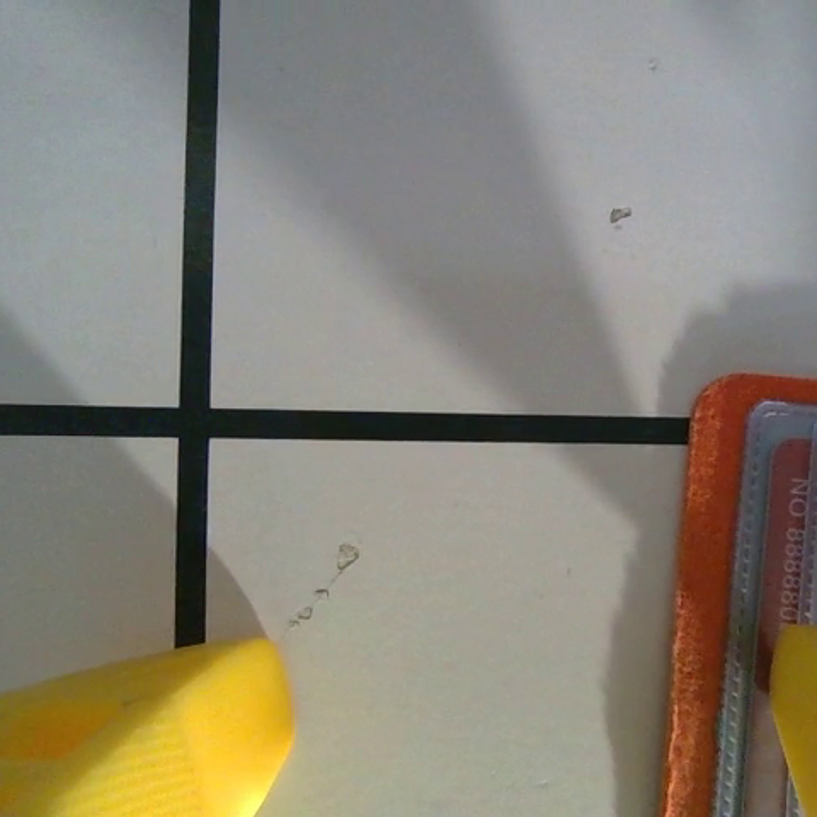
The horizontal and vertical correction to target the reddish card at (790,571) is 3.9 centimeters right and 1.0 centimeters up.
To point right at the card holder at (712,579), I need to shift 2.8 centimeters right and 0.8 centimeters up.
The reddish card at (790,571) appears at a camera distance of 9.5 centimeters.
